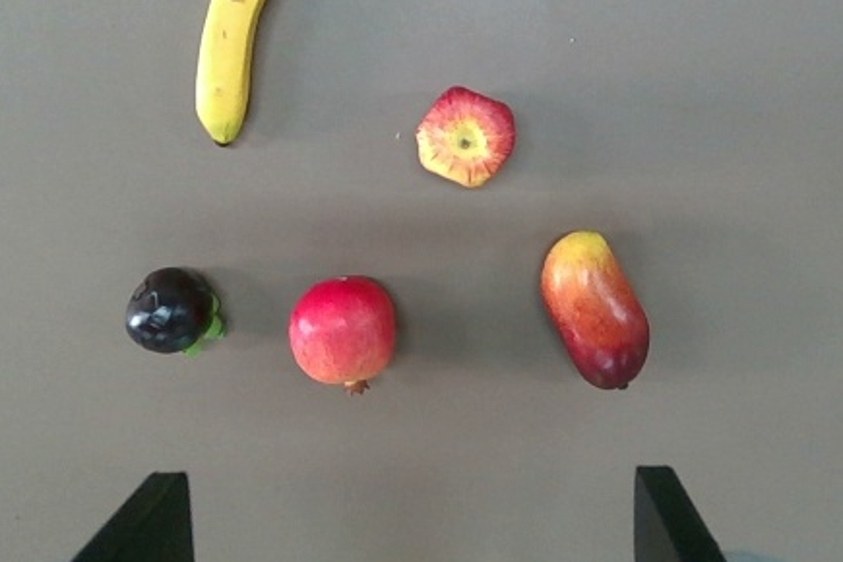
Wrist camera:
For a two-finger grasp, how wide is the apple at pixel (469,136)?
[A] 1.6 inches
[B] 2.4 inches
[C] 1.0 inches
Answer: [B] 2.4 inches
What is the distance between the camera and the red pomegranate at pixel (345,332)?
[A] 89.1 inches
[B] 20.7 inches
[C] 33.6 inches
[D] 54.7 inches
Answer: [B] 20.7 inches
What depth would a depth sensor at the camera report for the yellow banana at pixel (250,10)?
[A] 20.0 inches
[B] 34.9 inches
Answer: [A] 20.0 inches
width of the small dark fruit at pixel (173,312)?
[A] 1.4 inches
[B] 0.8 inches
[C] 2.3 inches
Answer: [C] 2.3 inches
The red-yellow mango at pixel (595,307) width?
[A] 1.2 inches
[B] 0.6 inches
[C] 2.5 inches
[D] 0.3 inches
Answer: [C] 2.5 inches
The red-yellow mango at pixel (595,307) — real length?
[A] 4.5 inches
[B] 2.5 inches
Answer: [A] 4.5 inches
